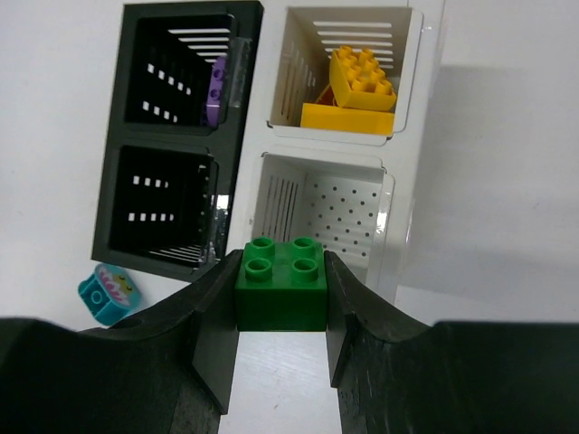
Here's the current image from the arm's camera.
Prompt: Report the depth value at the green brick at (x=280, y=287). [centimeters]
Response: Estimated at 12.1 cm.

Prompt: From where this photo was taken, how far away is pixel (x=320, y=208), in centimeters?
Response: Maybe 31.8 cm.

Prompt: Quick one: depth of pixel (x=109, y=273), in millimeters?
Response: Looks like 385 mm.

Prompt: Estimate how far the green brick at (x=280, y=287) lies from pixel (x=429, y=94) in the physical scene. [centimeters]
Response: About 14.3 cm apart.

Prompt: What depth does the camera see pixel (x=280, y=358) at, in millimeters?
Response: 352 mm, roughly.

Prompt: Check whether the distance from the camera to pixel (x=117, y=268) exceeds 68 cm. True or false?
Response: False

